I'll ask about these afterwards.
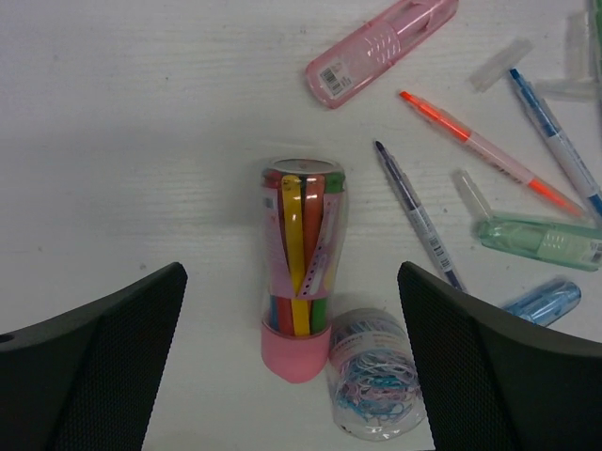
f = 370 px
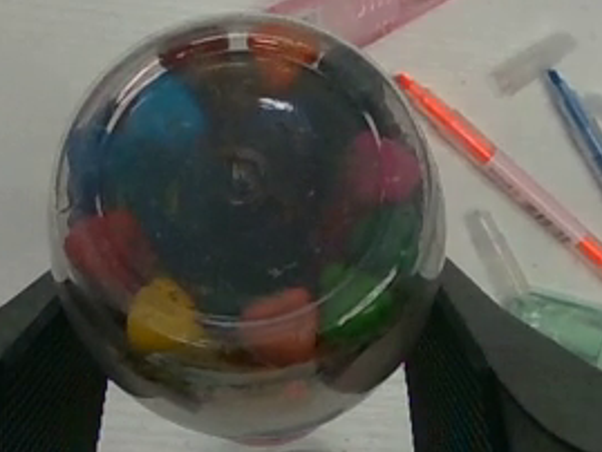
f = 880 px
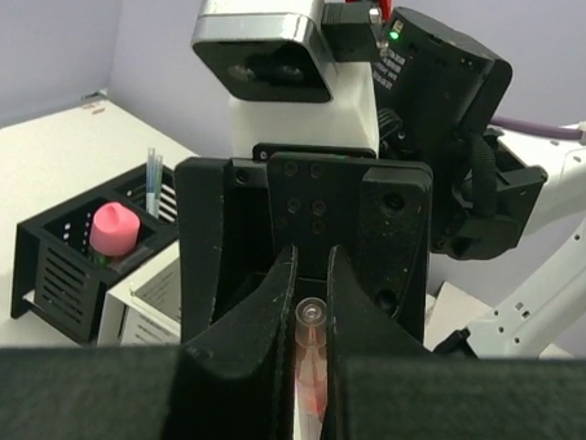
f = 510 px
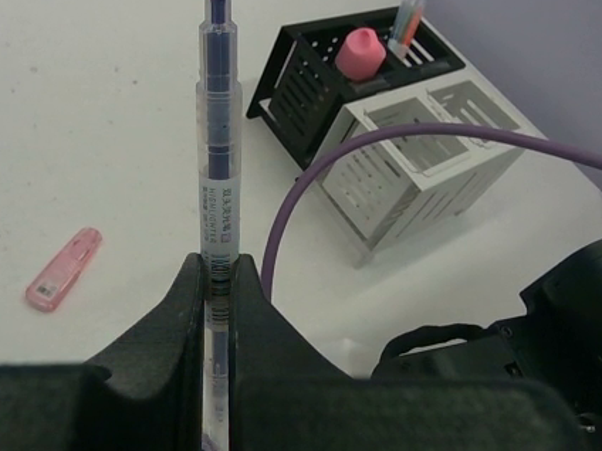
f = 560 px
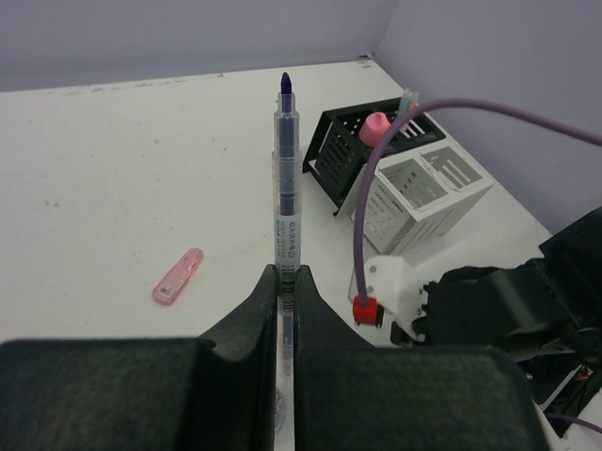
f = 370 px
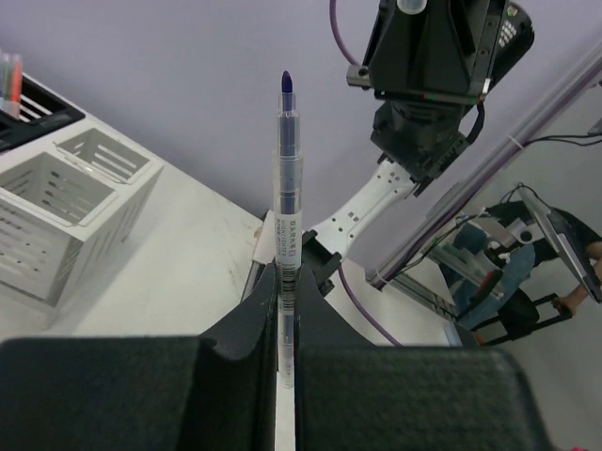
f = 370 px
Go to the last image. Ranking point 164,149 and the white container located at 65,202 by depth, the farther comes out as point 164,149.
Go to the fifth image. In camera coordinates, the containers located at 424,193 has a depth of 53.8 cm.
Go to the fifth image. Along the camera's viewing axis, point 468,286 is 23.7 cm out.
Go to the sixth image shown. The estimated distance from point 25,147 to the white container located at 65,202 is 6.5 cm.
